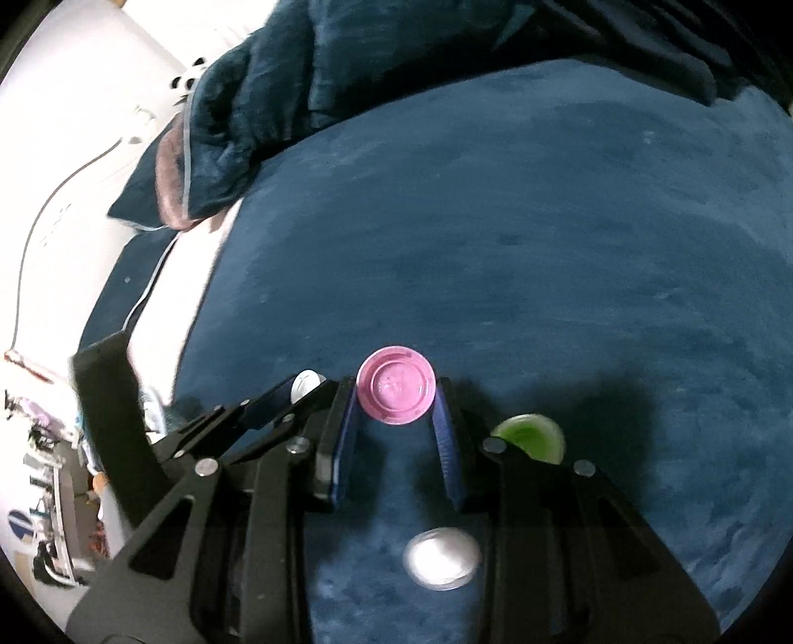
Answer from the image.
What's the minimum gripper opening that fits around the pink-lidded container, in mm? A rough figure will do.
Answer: Just about 32 millimeters.
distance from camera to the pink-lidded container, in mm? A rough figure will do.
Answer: I'd estimate 118 millimeters.
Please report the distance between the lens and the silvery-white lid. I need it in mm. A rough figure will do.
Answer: 127 millimeters, roughly.
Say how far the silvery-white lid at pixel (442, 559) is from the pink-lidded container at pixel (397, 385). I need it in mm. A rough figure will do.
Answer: 110 millimeters or so.
